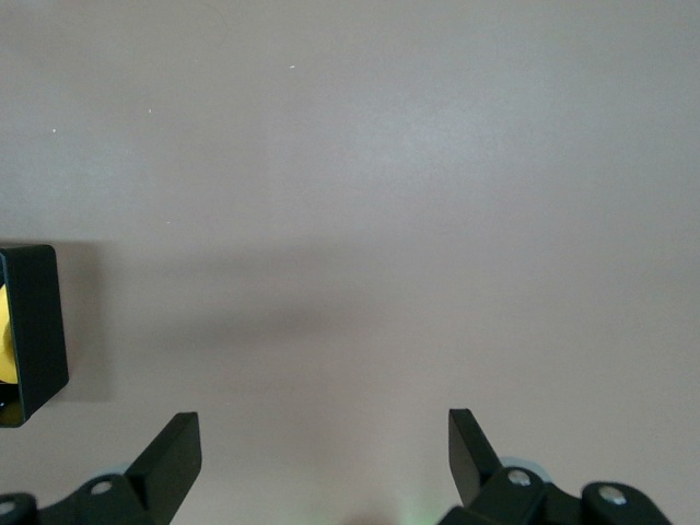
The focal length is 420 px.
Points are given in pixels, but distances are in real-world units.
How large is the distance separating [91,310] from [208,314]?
0.180m

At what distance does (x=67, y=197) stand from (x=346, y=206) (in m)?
0.403

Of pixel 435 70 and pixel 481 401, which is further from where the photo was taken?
pixel 481 401

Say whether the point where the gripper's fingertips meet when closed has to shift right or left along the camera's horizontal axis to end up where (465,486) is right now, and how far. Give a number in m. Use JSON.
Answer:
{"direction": "right", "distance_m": 0.047}

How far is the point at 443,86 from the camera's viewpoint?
567 millimetres

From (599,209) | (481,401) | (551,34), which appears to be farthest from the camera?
(481,401)

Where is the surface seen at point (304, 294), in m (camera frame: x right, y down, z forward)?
(-0.071, 0.045, 0.622)

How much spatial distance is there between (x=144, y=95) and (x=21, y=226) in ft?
0.885

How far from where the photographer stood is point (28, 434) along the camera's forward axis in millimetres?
674

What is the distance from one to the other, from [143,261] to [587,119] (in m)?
0.657

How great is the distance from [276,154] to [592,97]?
43.5 centimetres

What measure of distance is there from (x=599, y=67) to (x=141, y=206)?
25.93 inches

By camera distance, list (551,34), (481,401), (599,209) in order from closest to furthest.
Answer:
(551,34), (599,209), (481,401)

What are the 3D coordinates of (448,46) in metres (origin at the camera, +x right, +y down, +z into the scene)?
(0.127, -0.289, 0.557)

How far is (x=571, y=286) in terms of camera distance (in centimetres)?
61.0

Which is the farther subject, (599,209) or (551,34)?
(599,209)

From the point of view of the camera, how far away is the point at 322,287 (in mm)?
620

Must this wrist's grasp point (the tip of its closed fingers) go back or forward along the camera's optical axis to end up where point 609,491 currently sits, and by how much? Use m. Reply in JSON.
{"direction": "back", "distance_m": 0.067}

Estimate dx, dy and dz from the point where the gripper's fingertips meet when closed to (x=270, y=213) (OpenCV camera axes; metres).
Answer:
(-0.106, -0.131, 0.439)

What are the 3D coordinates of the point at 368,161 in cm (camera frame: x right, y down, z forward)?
(2.1, -14.3, 58.7)

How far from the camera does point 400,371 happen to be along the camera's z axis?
0.640 meters

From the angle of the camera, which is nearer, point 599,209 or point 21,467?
point 599,209

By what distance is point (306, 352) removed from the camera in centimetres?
63.8

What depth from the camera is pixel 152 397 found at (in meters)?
0.658

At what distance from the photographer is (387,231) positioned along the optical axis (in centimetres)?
60.3

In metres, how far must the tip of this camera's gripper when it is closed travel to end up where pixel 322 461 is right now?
0.567

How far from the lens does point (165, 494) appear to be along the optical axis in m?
0.129
